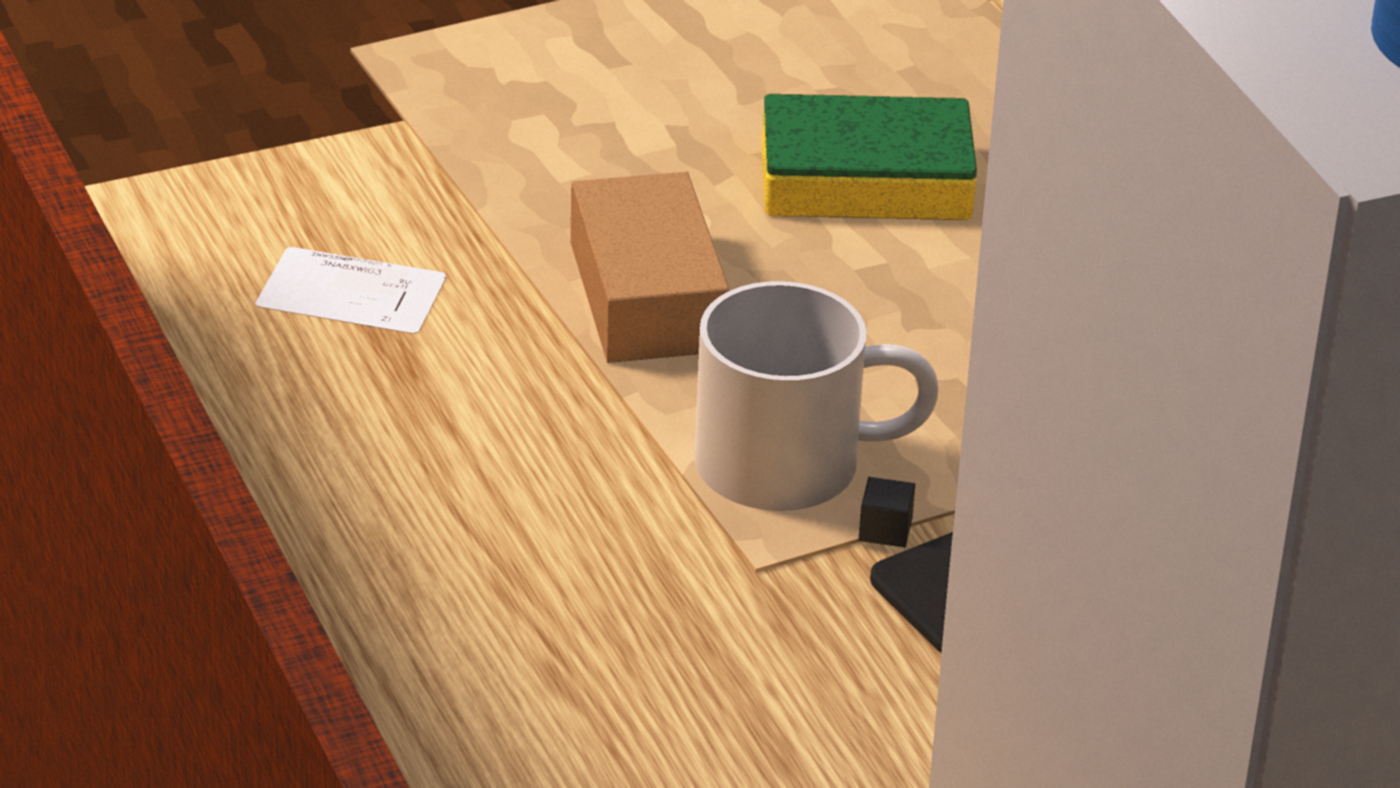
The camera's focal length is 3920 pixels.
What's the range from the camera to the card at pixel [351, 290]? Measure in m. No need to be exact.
2.0
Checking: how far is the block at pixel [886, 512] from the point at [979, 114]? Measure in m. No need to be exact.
0.4
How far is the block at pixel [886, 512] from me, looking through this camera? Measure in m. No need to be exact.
1.8
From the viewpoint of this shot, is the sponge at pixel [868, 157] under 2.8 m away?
yes
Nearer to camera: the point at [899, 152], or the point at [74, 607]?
point at [74, 607]
